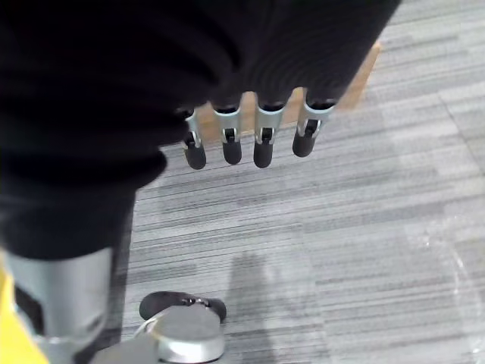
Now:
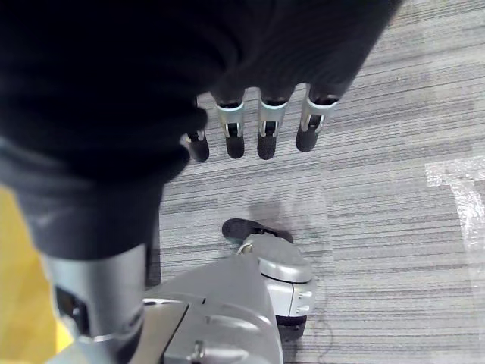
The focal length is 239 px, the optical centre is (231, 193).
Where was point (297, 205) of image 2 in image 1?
[282, 270]
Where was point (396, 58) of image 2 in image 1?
[361, 132]
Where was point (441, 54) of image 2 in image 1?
[400, 129]
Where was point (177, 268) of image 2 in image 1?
hidden
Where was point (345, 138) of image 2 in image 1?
[325, 200]
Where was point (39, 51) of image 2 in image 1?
on the gripper
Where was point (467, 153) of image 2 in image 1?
[441, 215]
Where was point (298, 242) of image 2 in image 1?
[285, 314]
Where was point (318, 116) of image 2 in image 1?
moved
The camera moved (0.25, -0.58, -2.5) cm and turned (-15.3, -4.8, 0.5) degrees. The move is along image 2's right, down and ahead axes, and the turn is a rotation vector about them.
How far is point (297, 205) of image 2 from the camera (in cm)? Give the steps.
Same point in image 1: (282, 270)
Lens distortion: small
Corrected for the turn = (282, 270) rotated by (15.3, 4.8, -0.5) degrees = (301, 204)
Parallax in x = 301 - 297 = 4 px, too small to triangulate
Depth ≈ 60.3 cm
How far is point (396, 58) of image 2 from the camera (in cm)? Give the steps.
Same point in image 1: (361, 132)
Lens distortion: small
Corrected for the turn = (361, 132) rotated by (15.3, 4.8, -0.5) degrees = (405, 50)
Parallax in x = 405 - 396 = 9 px, too small to triangulate
Depth ≈ 57.7 cm
